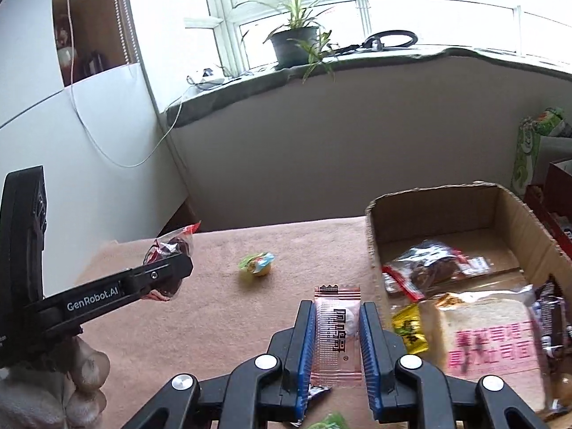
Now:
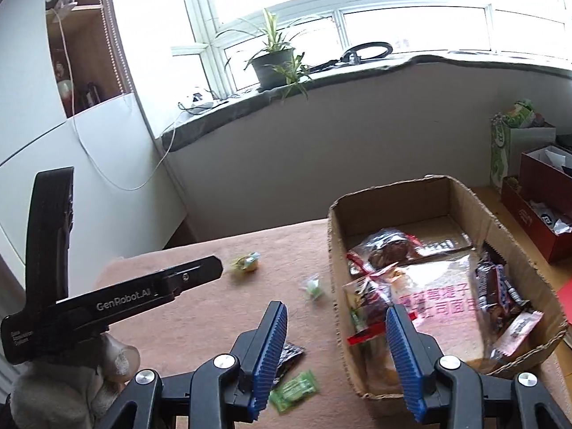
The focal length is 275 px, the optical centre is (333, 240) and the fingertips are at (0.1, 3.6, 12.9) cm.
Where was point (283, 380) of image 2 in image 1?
[305, 421]
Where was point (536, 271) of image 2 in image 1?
out of view
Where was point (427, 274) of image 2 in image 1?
[485, 304]
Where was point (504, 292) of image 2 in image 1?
[565, 331]
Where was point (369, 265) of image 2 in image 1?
[411, 284]
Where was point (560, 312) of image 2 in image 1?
out of view
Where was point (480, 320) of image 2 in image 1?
[544, 366]
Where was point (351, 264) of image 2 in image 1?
[388, 279]
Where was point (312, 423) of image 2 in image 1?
out of view
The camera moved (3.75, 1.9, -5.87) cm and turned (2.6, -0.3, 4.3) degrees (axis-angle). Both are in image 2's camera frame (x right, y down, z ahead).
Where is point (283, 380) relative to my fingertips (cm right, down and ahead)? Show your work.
In image 1: (305, 421)
Lens distortion: too large to triangulate
Estimated depth ≈ 23.4 cm
Right of the camera ≈ -4.8 cm
Down from the camera ≈ 13.3 cm
From the fingertips = (right, down, depth) - fingertips = (-4.8, 13.3, 23.4) - (0.1, 3.6, 12.9) = (-4.9, 9.7, 10.5) cm
If I closed now, would that point be between the fingertips? no
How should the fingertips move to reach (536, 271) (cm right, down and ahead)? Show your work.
In image 1: out of view, so can't triangulate
Estimated depth ≈ 18.2 cm
Right of the camera ≈ 17.0 cm
Down from the camera ≈ 2.6 cm
From the fingertips = (right, down, depth) - fingertips = (17.0, 2.6, 18.2) - (0.1, 3.6, 12.9) = (16.9, -1.0, 5.3) cm
If I closed now, would that point be between the fingertips? no
